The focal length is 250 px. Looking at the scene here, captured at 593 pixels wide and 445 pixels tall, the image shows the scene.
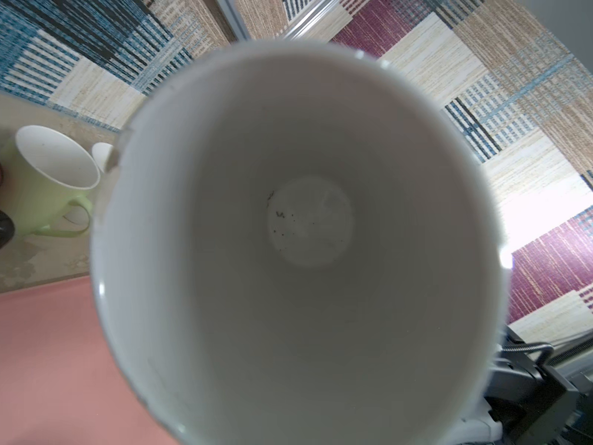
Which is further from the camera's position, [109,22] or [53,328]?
[109,22]

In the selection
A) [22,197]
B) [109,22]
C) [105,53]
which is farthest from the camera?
[105,53]

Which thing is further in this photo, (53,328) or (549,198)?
(549,198)

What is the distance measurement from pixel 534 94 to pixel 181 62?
84.1cm

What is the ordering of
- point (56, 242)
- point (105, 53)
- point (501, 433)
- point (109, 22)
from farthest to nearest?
point (105, 53) → point (109, 22) → point (501, 433) → point (56, 242)

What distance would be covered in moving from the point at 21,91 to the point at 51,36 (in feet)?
0.366

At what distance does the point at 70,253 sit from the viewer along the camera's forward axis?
0.308 meters

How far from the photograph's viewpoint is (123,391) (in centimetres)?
27.7

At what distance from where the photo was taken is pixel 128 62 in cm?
48.2

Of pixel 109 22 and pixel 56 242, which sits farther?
pixel 109 22

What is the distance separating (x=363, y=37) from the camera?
27.34 inches

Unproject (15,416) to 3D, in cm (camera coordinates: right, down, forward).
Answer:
(-23.9, 15.5, 19.1)

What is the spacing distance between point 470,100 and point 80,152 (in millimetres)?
821

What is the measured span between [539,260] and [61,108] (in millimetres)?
1113

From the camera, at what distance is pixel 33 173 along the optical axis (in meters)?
0.219

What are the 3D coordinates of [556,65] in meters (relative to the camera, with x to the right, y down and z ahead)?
(0.593, -0.339, 0.631)

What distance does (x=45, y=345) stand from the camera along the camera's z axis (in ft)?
0.764

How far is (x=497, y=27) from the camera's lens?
645 millimetres

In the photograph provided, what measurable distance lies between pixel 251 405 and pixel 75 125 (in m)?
0.607

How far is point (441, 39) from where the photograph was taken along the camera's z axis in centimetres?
66.4

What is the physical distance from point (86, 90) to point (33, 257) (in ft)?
1.236

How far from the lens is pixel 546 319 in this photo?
66.6cm

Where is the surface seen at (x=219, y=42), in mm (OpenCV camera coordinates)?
(-194, -421, 592)
